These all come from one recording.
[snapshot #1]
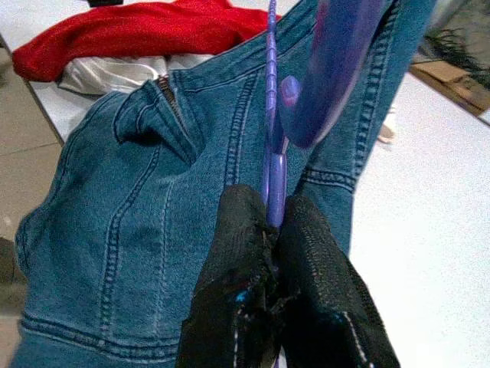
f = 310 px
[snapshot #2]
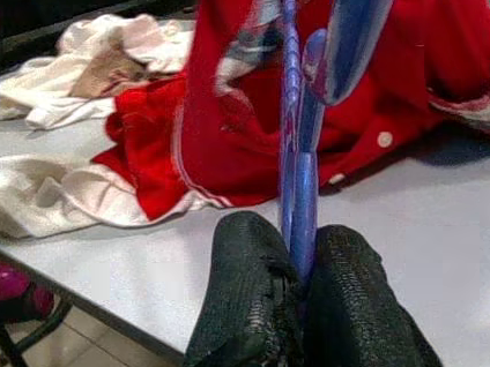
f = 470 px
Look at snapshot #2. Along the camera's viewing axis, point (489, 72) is 28.6 centimeters out.
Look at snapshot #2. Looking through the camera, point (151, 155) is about 36.1 centimeters away.
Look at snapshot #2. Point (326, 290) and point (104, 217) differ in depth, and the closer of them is point (326, 290).
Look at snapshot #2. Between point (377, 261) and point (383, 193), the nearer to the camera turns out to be point (377, 261).
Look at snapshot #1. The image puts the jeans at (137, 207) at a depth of 21.8 centimeters.
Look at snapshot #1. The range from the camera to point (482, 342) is 28.2 centimeters.
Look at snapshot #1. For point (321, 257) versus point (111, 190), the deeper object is point (111, 190).
